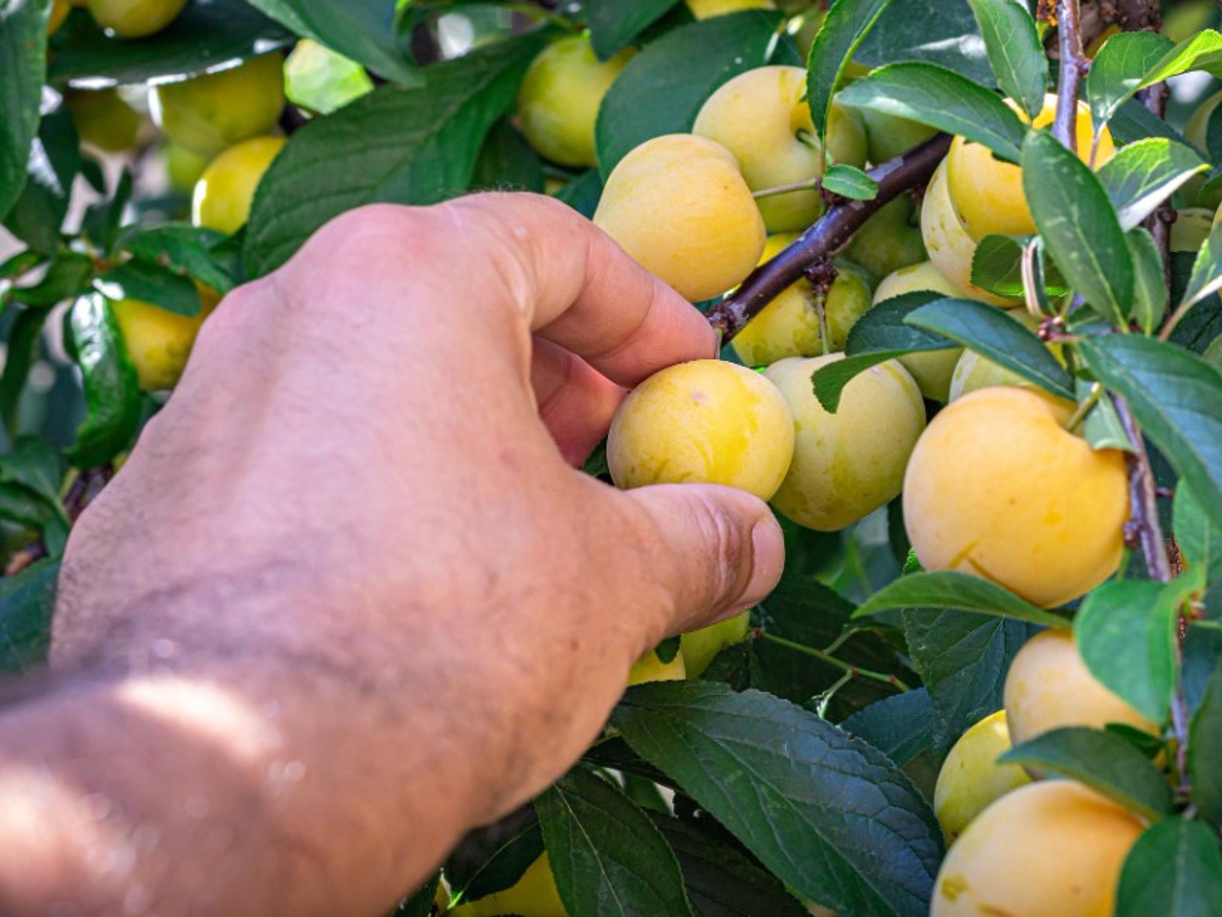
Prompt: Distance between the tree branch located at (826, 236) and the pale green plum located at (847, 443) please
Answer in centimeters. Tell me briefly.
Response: Close to 4.8 centimeters.

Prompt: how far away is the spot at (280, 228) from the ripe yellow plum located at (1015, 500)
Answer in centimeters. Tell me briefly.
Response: roughly 25.8 centimeters

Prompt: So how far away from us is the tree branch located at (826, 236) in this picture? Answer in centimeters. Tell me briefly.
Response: Close to 41.8 centimeters.

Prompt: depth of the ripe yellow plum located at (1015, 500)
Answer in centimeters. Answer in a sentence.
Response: I'd say 32.1 centimeters.

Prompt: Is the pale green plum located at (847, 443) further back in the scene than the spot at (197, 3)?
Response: Nope

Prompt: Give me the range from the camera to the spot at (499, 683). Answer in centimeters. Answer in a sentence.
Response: Its depth is about 30.8 centimeters.

